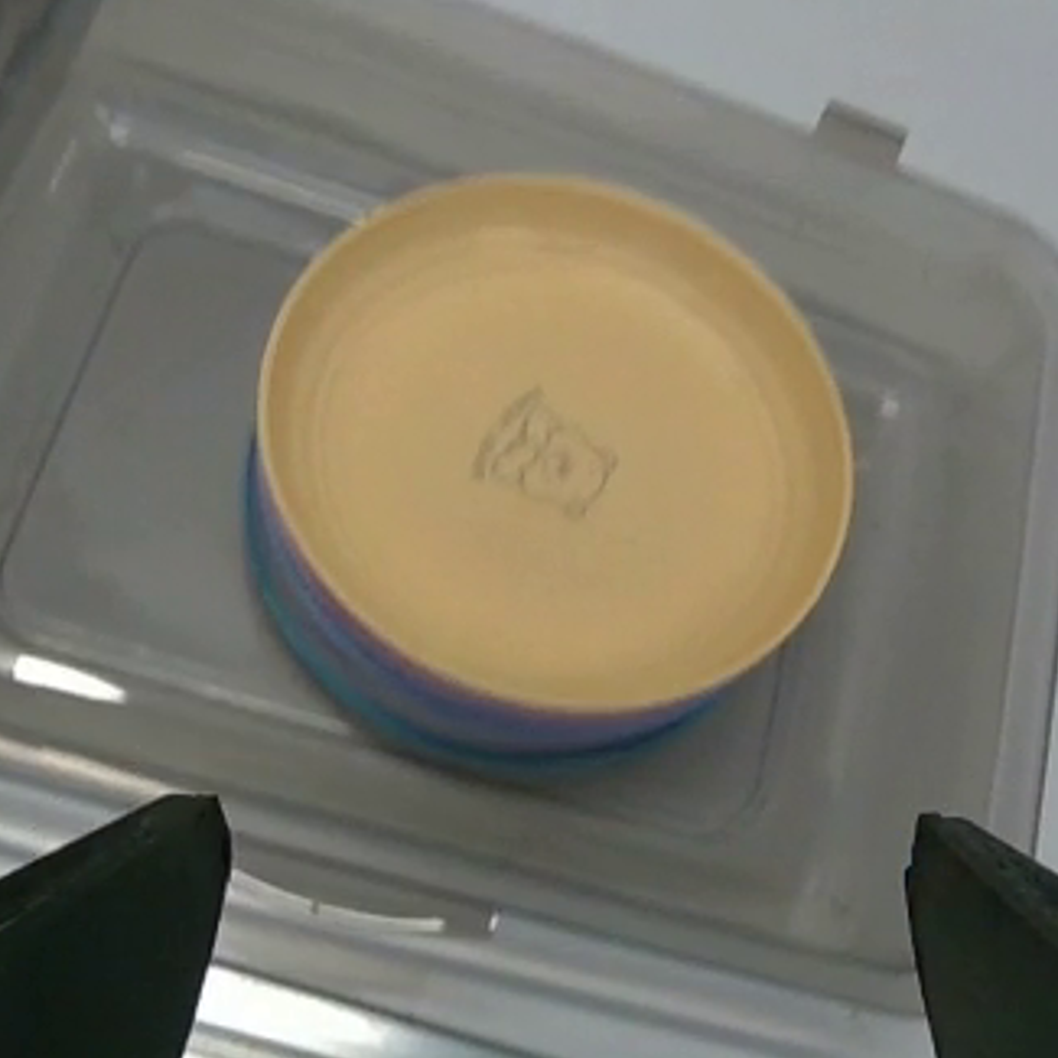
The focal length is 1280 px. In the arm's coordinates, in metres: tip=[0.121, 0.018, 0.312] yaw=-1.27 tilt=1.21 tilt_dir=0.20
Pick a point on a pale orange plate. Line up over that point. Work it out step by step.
Pale orange plate: at (555, 441)
Where the gripper would land: (356, 1009)
Error right in the image: about 0.049 m
Error up in the image: about 0.186 m
Image right, in the arm's axes = (cos(yaw), sin(yaw)) = (cos(-1.27), sin(-1.27)) = (0.296, -0.955)
Image up, in the arm's axes = (-sin(yaw), cos(yaw)) = (0.955, 0.296)
Move = error right * image right + error up * image up = 0.049 * (0.296, -0.955) + 0.186 * (0.955, 0.296) = (0.192, 0.008) m
Target = tip + move = (0.121, 0.018) + (0.192, 0.008) = (0.313, 0.026) m
Length of the move = sqrt(0.192^2 + 0.008^2) = 0.192 m
Lined up before the move (within 0.02 m)? 0.192 >= 0.02, so no
